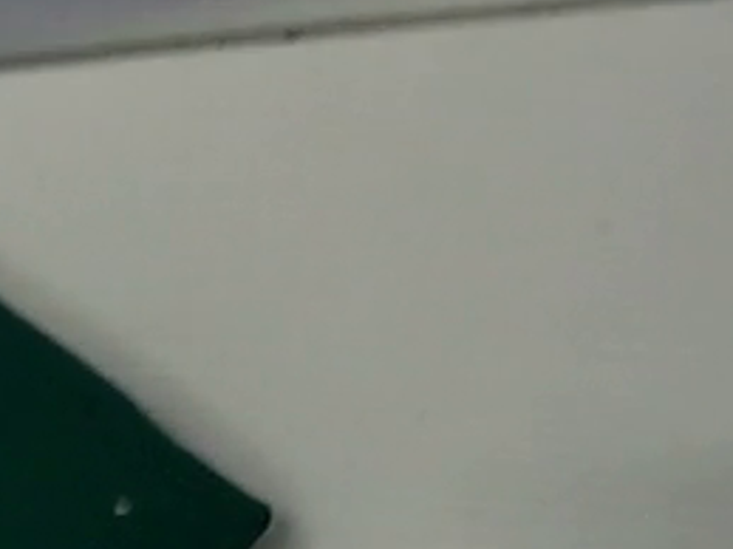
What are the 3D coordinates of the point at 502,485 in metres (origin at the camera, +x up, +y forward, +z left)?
(-0.066, 0.347, -0.042)

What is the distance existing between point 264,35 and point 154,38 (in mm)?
53

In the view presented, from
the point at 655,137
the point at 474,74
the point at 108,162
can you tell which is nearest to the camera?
the point at 655,137

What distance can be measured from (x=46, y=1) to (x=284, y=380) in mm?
259

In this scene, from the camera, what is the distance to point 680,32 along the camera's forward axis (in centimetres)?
41.6

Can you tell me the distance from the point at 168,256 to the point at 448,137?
11.5 cm

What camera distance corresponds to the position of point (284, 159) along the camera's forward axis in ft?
1.449

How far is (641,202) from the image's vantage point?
385 millimetres

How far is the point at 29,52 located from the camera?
52.7 centimetres

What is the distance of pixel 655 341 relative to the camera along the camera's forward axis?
357mm

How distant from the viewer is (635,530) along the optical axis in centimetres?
32.8

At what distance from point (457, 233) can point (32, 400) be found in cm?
15.8

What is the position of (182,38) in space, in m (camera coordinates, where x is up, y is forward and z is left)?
(0.102, 0.498, 0.081)

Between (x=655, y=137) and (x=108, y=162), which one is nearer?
(x=655, y=137)

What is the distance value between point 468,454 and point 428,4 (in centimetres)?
19.5

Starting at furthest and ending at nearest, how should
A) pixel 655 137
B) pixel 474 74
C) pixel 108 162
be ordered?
1. pixel 108 162
2. pixel 474 74
3. pixel 655 137

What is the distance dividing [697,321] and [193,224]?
0.629 feet

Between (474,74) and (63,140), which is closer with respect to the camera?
(474,74)

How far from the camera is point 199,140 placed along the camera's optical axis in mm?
461

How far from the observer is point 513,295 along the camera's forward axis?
0.381 metres

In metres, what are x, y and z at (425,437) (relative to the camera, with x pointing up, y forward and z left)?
(-0.053, 0.364, -0.019)

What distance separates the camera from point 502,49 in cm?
43.7
